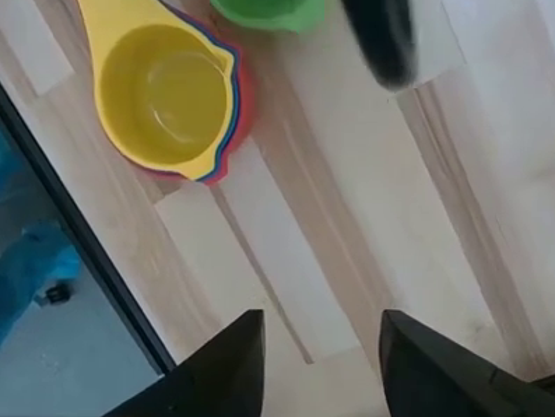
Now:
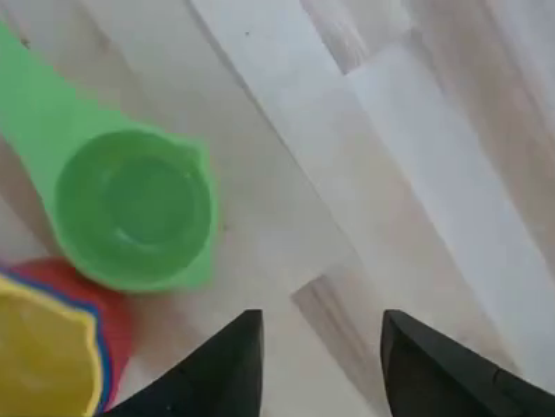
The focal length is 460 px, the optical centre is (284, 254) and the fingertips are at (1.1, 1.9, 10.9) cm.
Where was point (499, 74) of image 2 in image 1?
out of view
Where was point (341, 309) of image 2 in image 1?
[441, 115]
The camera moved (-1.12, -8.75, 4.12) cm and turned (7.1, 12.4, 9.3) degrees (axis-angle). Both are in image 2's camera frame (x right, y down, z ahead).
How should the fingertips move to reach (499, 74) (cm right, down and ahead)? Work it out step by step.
In image 1: out of view, so can't triangulate
Depth ≈ 23.4 cm
Right of the camera ≈ 11.1 cm
Down from the camera ≈ -9.2 cm
From the fingertips = (right, down, depth) - fingertips = (11.1, -9.2, 23.4) - (1.1, 1.9, 10.9) = (10.0, -11.1, 12.5) cm
Between the fingers? no
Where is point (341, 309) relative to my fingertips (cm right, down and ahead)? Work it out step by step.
In image 1: (441, 115)
Lens distortion: small
Corrected for the turn = (441, 115) rotated by (-7.1, -12.4, -9.3) degrees = (315, 166)
Shift in y = 166 - 309 = -143 px
Pixels from centre = 166 - 254 = -88 px
Depth = (focal length · move down - pixels from centre · move ahead) / shift = (460 · (-8.75) - (-88) · 4.12) / (-143) = (-4025 - (-362.56)) / (-143) = -3662.44 / (-143) = 25.6 cm
Right of the camera = (x - centre x) · depth / focal length = (341 - 284) · 25.6 / 460 = 3.2 cm
Down from the camera = (y - centre y) · depth / focal length = (309 - 254) · 25.6 / 460 = 3.1 cm
From the fingertips = (right, down, depth) - fingertips = (3.2, 3.1, 25.6) - (1.1, 1.9, 10.9) = (2.1, 1.2, 14.7) cm
Between the fingers? no
